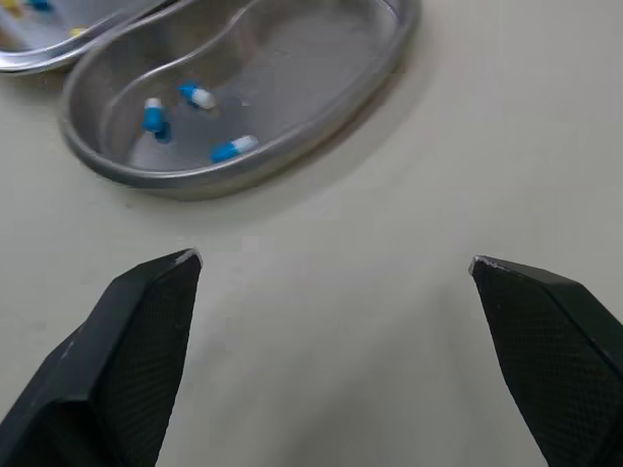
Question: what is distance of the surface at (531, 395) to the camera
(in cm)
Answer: That's 7.7 cm.

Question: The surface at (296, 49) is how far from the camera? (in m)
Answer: About 0.205 m from the camera.

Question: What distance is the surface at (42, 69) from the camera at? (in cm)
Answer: Depth: 19.2 cm.

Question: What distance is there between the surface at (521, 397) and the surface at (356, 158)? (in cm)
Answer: Roughly 11.1 cm.

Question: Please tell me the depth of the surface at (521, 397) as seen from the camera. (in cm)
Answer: That's 8.1 cm.

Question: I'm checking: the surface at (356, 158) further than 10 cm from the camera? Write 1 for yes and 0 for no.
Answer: 1

